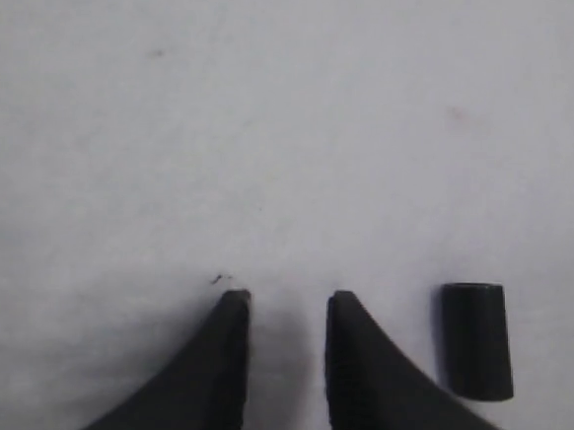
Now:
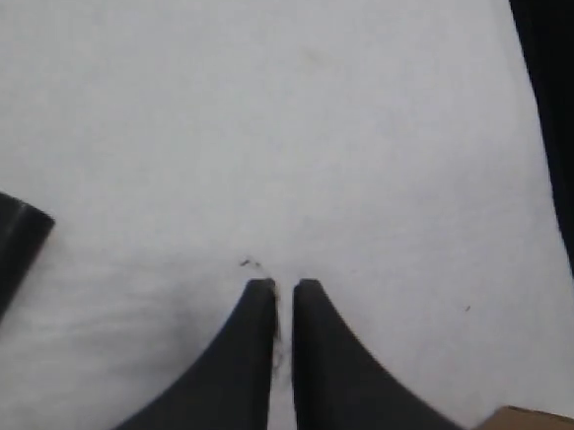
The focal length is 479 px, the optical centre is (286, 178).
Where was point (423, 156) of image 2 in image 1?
[559, 226]
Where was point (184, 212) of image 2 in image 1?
[323, 274]
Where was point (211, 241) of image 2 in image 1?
hidden
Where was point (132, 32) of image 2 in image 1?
[288, 72]
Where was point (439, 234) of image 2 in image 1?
[569, 315]
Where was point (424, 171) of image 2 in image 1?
[559, 243]
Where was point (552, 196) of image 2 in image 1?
out of view
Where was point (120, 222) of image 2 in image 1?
[260, 281]
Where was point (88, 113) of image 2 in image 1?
[239, 158]
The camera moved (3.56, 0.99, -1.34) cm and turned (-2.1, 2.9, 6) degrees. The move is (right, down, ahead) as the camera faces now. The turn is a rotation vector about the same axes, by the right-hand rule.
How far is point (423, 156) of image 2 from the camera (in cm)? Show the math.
Same point in image 1: (559, 226)
Lens distortion: small
Without the rotation = (559, 226) rotated by (2.1, -2.9, -6) degrees = (530, 181)
Disparity in x = 530 - 423 = 107 px
Pixels from centre = 530 - 286 = 244 px
Depth = (focal length * move right - pixels from centre * move ahead) / disparity = (479 * 3.56 - 244 * (-1.34)) / 107 = (1705.24 - (-326.96)) / 107 = 2032.2 / 107 = 19.0 cm
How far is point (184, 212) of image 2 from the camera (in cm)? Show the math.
Same point in image 1: (323, 274)
Lens distortion: small
Without the rotation = (323, 274) rotated by (2.1, -2.9, -6) degrees = (307, 253)
Disparity in x = 307 - 184 = 123 px
Pixels from centre = 307 - 286 = 21 px
Depth = (focal length * move right - pixels from centre * move ahead) / disparity = (479 * 3.56 - 21 * (-1.34)) / 123 = (1705.24 - (-28.14)) / 123 = 1733.38 / 123 = 14.1 cm
